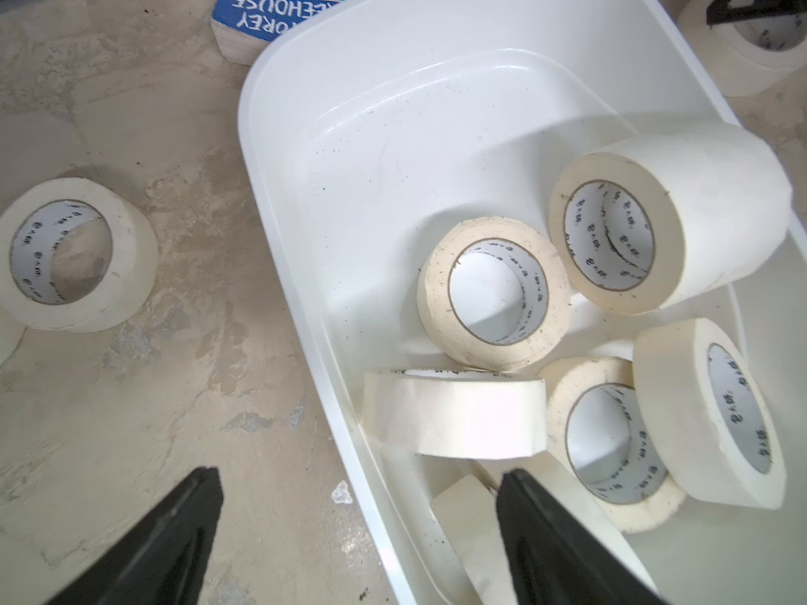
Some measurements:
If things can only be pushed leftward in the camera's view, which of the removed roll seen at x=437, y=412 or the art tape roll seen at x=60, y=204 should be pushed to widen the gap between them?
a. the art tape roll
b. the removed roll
a
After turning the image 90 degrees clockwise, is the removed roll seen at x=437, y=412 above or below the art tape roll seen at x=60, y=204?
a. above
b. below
b
